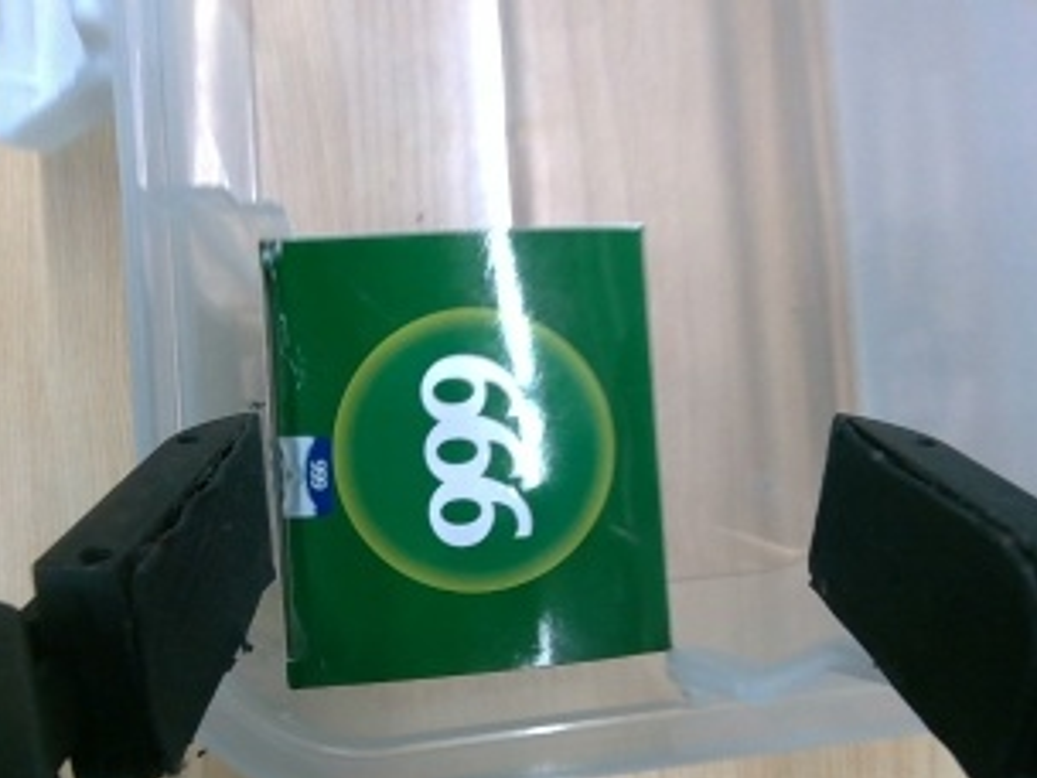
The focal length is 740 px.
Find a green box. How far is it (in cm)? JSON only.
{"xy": [465, 383], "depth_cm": 14.2}
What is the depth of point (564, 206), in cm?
22.8
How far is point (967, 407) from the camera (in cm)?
24.4
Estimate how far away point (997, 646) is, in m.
0.067
